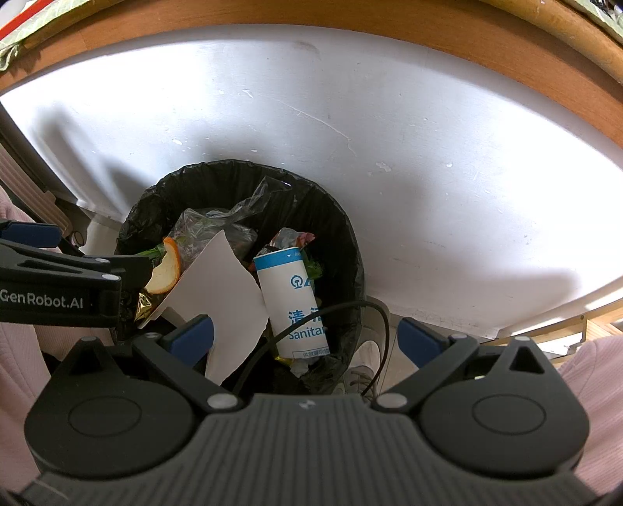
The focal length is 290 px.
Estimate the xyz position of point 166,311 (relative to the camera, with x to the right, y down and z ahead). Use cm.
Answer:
(-12.0, 5.3, 22.0)

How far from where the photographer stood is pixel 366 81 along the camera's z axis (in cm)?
17.2

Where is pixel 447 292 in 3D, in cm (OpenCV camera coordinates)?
(19.9, 6.3, 37.9)

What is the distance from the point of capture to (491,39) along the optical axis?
3.79 inches

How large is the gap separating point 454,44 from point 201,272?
245 millimetres

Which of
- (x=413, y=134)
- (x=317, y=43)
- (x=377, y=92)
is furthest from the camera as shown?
(x=413, y=134)

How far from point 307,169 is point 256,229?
0.274 feet

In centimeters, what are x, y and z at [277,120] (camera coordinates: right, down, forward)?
(-2.7, -11.1, 23.3)

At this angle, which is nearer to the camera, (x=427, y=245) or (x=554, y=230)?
(x=554, y=230)

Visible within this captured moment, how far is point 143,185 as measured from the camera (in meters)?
0.44

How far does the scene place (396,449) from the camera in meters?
0.04

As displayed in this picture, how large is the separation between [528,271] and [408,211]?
6.74 inches

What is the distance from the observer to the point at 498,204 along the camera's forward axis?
0.22 metres

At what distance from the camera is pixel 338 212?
10.99 inches

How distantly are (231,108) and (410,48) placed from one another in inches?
6.43

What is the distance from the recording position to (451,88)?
0.15m

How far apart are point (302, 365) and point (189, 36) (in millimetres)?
313

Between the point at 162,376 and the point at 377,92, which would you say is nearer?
the point at 162,376

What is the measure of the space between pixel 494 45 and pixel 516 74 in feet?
0.07

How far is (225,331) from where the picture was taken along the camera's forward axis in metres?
0.24

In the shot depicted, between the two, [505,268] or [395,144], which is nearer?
[395,144]

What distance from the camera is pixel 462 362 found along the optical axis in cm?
6.9

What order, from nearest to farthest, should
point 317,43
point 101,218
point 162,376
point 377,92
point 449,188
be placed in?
point 162,376 → point 317,43 → point 377,92 → point 449,188 → point 101,218
